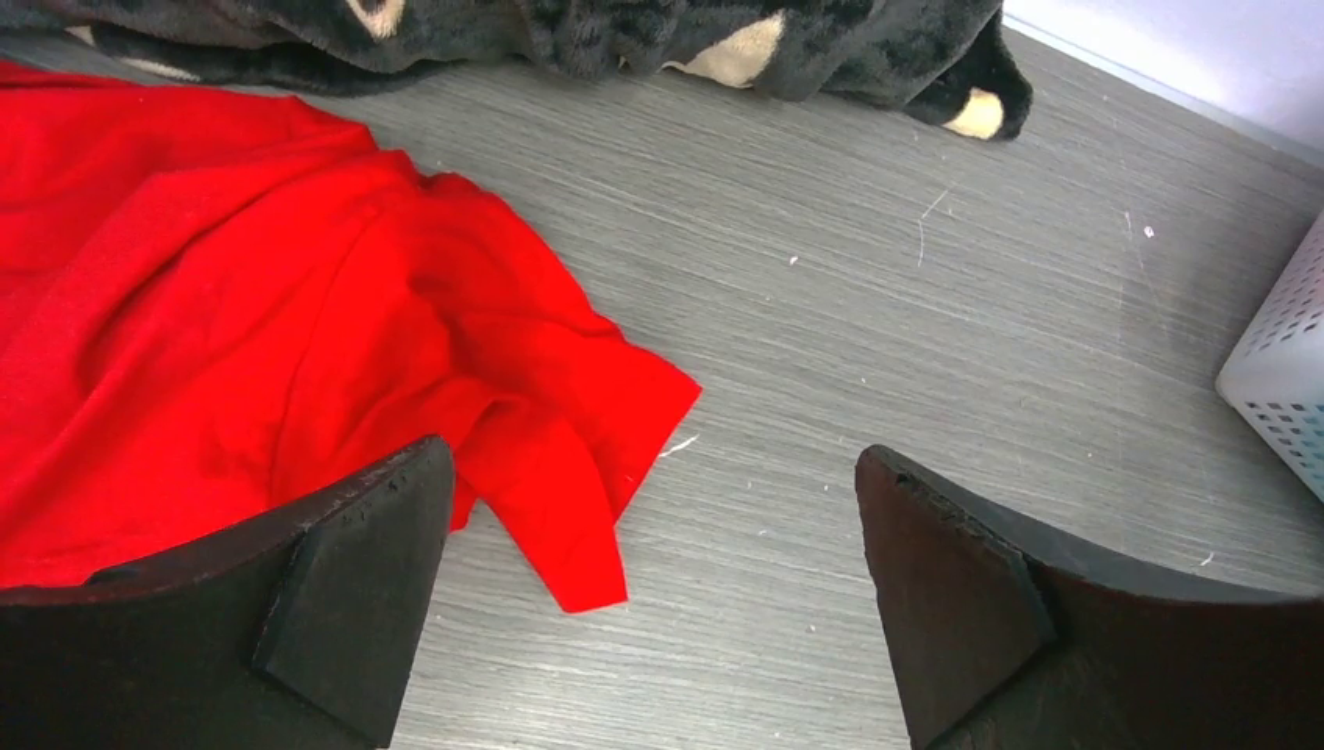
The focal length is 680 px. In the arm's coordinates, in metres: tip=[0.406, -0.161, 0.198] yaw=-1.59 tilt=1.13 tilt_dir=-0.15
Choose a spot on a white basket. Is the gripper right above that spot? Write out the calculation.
White basket: pixel (1271, 378)
Where the gripper would land: (559, 501)
Error right in the picture ≈ 0.405 m
Error up in the picture ≈ 0.074 m
Picture right, in the arm's axes = (cos(yaw), sin(yaw)) = (cos(-1.59), sin(-1.59)) = (-0.019, -1.000)
Picture up, in the arm's axes = (-sin(yaw), cos(yaw)) = (1.000, -0.019)
Move = error right × picture right + error up × picture up = 0.405 × (-0.019, -1.000) + 0.074 × (1.000, -0.019) = (0.066, -0.406) m
Goal = tip + move = (0.406, -0.161) + (0.066, -0.406) = (0.472, -0.567) m
Distance to move = √(0.066² + (-0.406)²) = 0.411 m
Lined up (within 0.02 m)? 0.411 ≥ 0.02, so no
